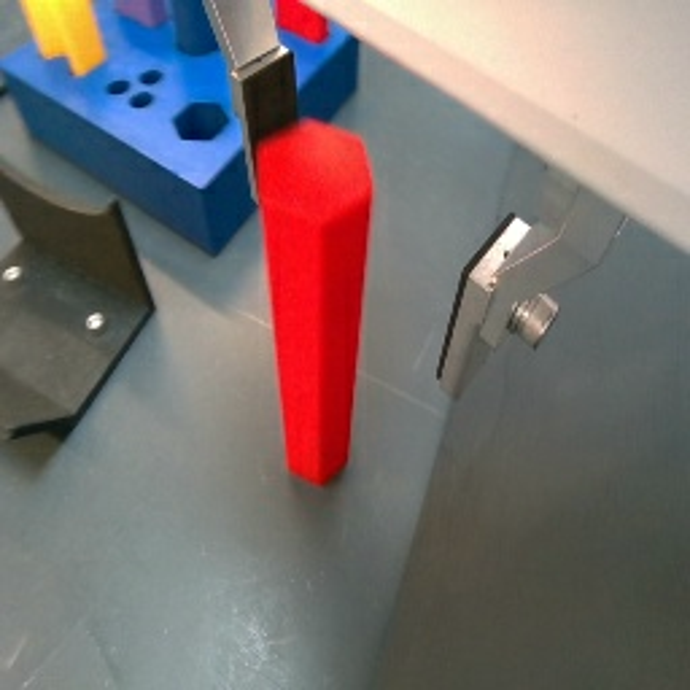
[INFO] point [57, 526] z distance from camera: 22.9cm
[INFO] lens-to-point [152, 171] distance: 30.4cm
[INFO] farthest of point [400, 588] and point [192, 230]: point [192, 230]
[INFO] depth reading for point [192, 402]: 26.7cm
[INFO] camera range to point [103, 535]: 22.8cm
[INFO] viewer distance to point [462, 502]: 21.4cm
